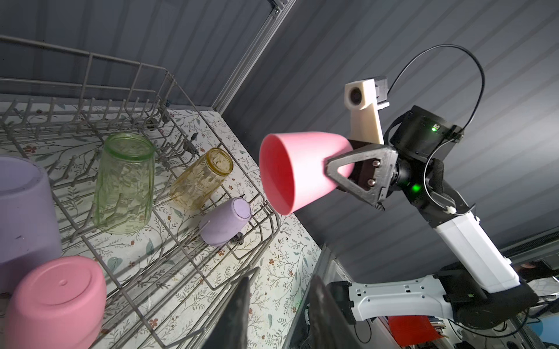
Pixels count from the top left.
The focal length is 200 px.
If both were the same real size, which would look smaller in the photo: the lilac cup at [224, 221] or the pink cup at [293, 154]? the lilac cup
If someone wants to set a spoon beside the lilac cup at [224, 221] on the same side as the gripper, which side, left or right, in the camera's view should they use? right
